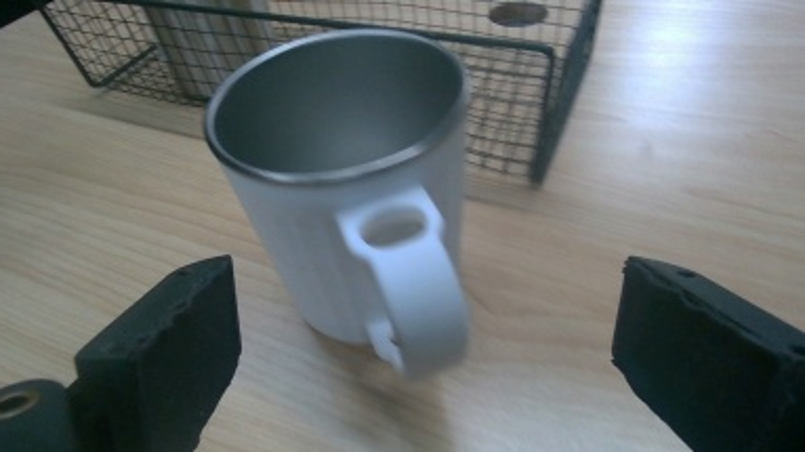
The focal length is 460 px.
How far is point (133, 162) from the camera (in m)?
0.312
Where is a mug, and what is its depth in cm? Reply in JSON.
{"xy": [345, 179], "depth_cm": 12.1}
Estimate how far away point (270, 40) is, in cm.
34.6
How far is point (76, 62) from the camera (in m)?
0.360
